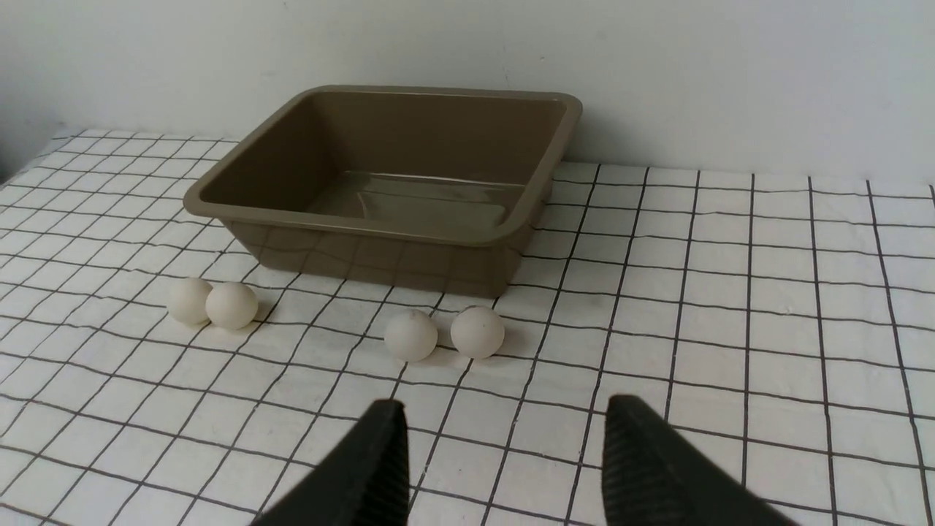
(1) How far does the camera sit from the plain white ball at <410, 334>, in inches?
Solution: 18.5
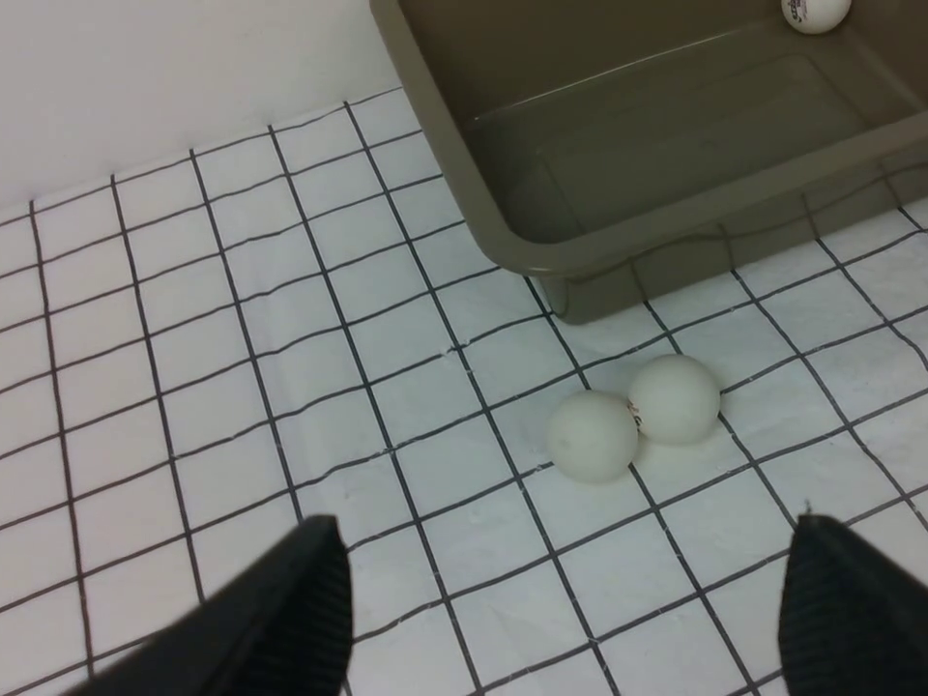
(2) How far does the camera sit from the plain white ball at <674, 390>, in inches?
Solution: 14.5
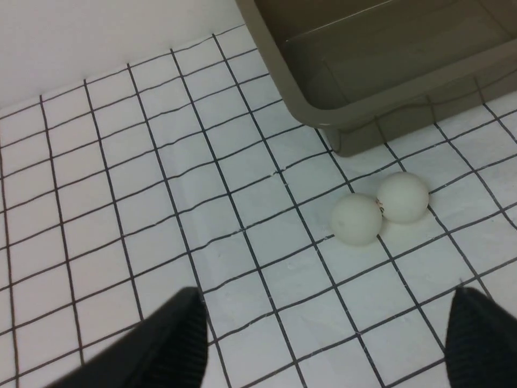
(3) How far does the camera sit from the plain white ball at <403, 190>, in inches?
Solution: 14.3
